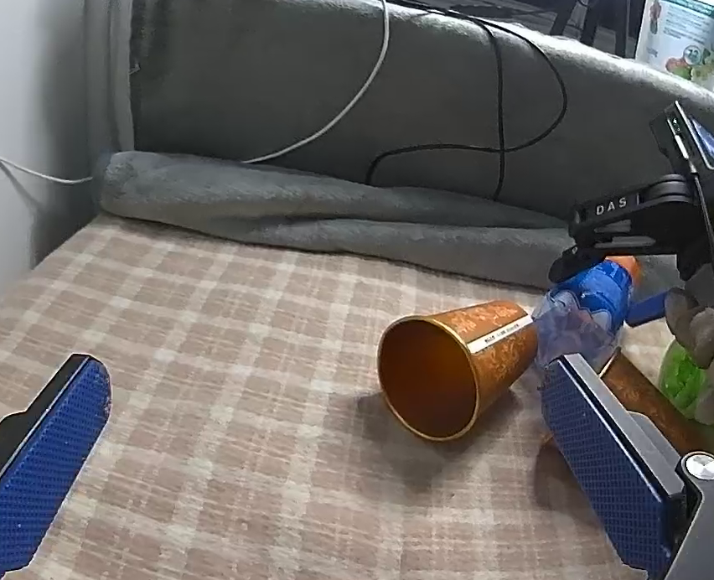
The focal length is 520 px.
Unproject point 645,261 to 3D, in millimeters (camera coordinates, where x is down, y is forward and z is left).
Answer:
(-17, 418, -264)

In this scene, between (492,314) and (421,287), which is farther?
(421,287)

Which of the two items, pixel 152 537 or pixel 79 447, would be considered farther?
pixel 152 537

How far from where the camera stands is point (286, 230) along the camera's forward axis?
1.347 ft

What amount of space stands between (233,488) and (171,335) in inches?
4.66

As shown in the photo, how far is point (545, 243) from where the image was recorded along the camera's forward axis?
0.412m

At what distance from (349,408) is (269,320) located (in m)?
0.087

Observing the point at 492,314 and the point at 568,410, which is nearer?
the point at 568,410

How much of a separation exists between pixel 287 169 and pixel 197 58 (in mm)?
125

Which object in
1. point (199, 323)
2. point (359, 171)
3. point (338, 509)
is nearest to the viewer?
point (338, 509)

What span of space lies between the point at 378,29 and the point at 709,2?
39.4cm

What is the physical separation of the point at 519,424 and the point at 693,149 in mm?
191

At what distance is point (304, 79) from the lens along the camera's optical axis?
395 mm

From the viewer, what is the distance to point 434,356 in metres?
0.315

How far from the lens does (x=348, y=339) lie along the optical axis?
1.131 ft

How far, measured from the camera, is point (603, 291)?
12.78 inches

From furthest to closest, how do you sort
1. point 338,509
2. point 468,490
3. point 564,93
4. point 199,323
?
point 564,93
point 199,323
point 468,490
point 338,509

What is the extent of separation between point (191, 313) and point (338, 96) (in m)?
0.210

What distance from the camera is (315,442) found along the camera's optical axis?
0.270 m

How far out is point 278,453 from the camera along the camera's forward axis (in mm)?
260

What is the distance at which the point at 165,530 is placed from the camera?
0.685ft

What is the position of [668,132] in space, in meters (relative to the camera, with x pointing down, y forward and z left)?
(-0.079, 0.237, -0.174)

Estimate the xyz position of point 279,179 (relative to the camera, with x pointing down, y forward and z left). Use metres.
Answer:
(-0.089, 0.409, 0.063)
